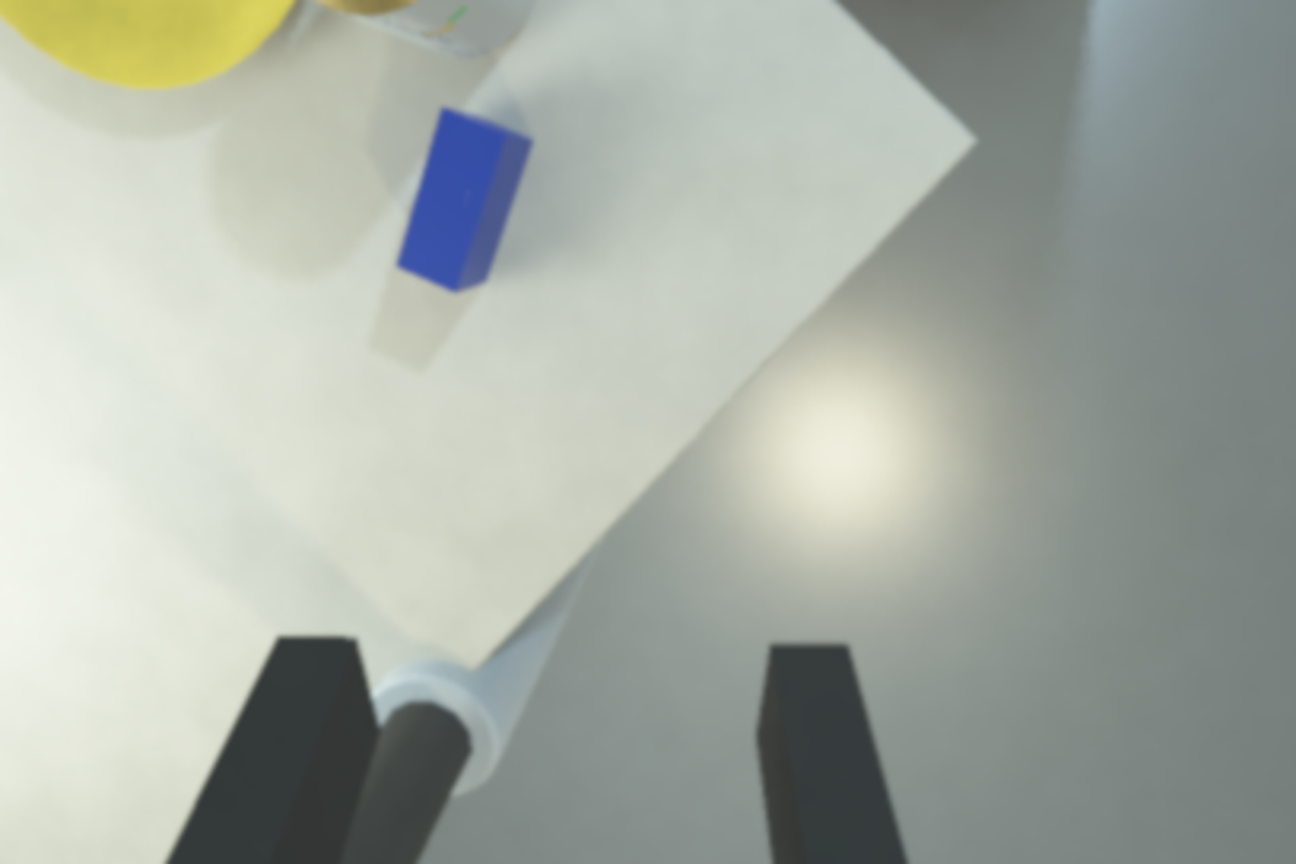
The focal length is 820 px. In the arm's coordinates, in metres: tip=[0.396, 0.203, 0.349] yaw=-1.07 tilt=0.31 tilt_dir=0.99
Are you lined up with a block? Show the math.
Block: at (462, 201)
Spot straight below the gripper: (709, 337)
Error right in the picture ≈ -0.113 m
Error up in the picture ≈ 0.065 m
Picture right, in the arm's axes = (cos(yaw), sin(yaw)) = (cos(-1.07), sin(-1.07)) = (0.480, -0.877)
Picture up, in the arm's axes = (-sin(yaw), cos(yaw)) = (0.877, 0.480)
Move = error right × picture right + error up × picture up = -0.113 × (0.480, -0.877) + 0.065 × (0.877, 0.480) = (0.003, 0.130) m
New position = tip + move = (0.396, 0.203) + (0.003, 0.130) = (0.399, 0.333) m
Length of the move = √(0.003² + 0.130²) = 0.130 m
Lined up (within 0.02 m)? 0.130 ≥ 0.02, so no
